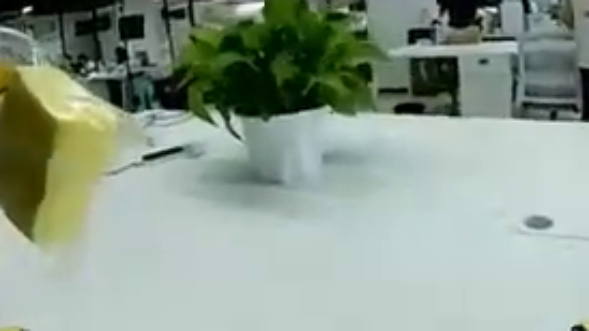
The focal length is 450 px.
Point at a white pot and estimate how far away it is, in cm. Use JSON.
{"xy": [286, 145], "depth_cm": 77.9}
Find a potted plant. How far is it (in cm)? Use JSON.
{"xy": [278, 69], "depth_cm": 68.5}
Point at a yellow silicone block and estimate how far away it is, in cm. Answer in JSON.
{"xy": [52, 138], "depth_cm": 21.1}
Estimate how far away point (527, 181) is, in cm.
66.7
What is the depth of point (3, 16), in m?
5.336
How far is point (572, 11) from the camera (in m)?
2.338
